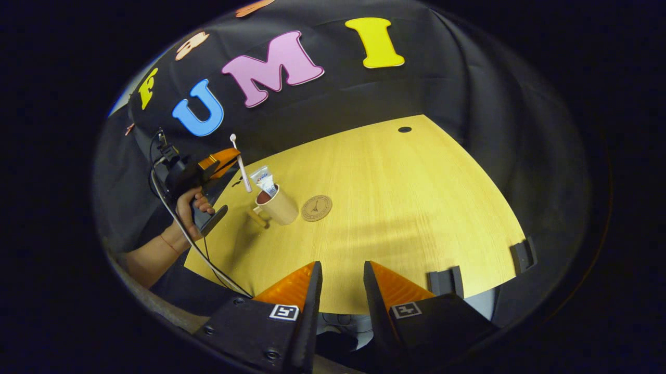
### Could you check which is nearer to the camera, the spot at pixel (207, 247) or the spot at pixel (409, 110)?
the spot at pixel (207, 247)

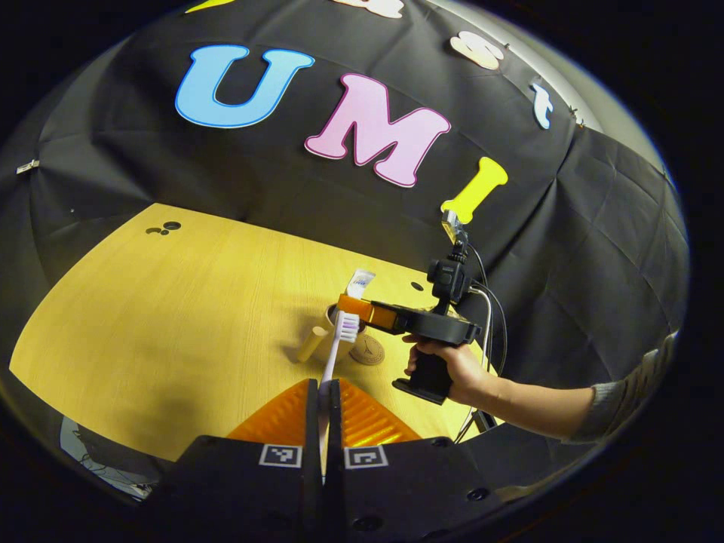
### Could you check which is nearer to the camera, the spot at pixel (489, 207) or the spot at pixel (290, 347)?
the spot at pixel (290, 347)

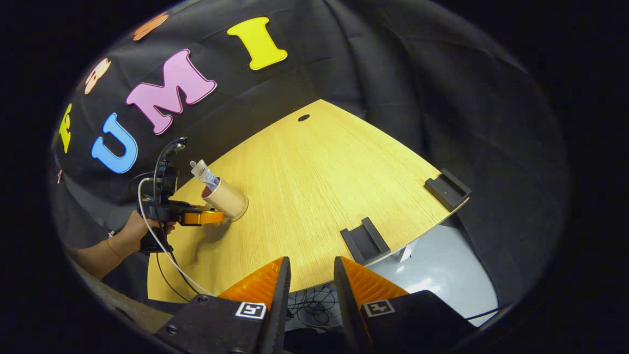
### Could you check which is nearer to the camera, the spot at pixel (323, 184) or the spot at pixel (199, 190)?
the spot at pixel (323, 184)

